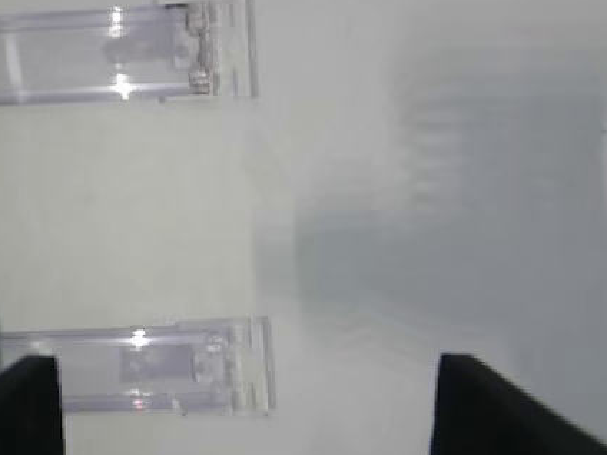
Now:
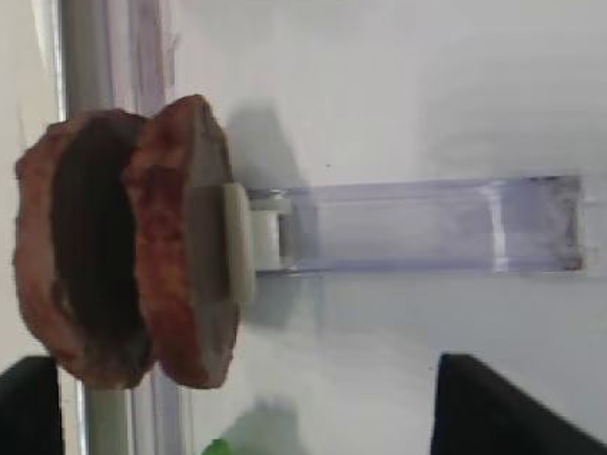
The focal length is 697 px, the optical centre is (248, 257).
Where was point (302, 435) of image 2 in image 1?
out of view
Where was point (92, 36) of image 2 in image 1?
out of view
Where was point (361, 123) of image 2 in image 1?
out of view
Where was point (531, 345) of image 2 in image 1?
[175, 170]
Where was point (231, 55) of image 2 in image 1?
out of view
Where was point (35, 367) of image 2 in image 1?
on the gripper
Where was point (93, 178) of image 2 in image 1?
out of view
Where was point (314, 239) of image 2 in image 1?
out of view
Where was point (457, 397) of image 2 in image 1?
on the gripper
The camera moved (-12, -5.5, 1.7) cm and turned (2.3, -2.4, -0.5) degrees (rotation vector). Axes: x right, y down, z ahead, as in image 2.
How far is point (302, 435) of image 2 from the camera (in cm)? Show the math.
In image 1: out of view, so can't triangulate
Depth by eye ≈ 27.2 cm
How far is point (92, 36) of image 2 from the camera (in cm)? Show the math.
In image 1: out of view, so can't triangulate
Depth by eye ≈ 27.2 cm
